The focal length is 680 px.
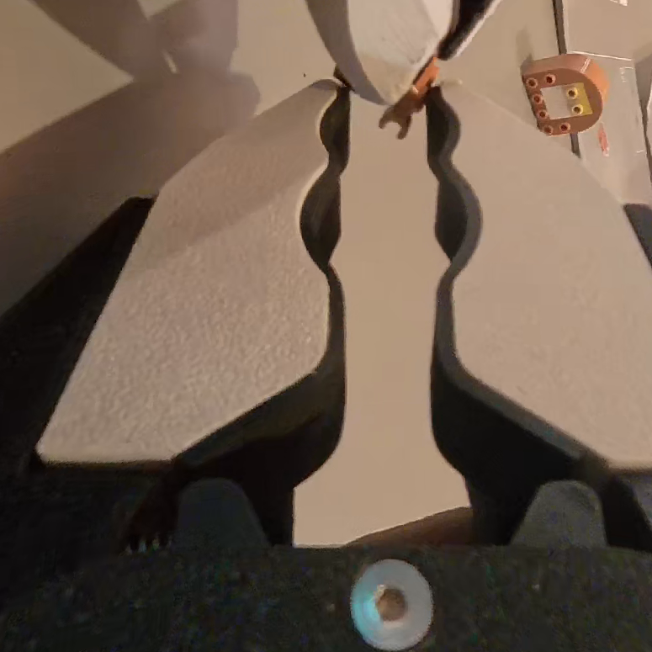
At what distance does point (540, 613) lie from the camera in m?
0.056

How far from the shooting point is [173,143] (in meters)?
0.145

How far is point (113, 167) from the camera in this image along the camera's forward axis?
13.5cm

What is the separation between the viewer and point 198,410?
0.073 metres

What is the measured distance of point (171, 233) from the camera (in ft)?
0.296

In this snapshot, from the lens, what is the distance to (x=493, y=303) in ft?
0.262

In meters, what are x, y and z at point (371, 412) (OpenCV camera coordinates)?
(0.013, 0.020, 0.204)

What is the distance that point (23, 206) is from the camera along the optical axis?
0.406 ft

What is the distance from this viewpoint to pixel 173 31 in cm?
14.1

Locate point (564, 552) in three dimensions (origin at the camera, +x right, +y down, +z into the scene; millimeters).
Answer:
(19, 16, 58)

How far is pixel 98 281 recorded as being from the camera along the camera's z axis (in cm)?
8.6

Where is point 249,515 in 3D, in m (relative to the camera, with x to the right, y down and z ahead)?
(-0.006, 0.014, 0.066)
